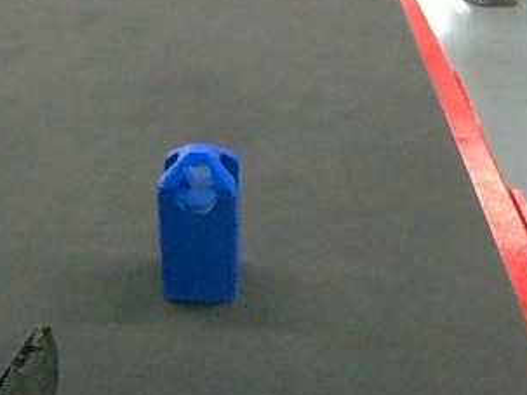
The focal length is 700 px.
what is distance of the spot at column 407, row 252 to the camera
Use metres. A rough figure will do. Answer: 0.48 m
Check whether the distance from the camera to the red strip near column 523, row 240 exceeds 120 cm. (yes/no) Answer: no
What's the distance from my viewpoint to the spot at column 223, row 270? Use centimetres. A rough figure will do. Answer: 42 cm
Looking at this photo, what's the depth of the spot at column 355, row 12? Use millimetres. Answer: 995 mm
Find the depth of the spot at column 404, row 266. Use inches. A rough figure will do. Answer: 18 in
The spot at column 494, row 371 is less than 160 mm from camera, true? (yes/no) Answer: no
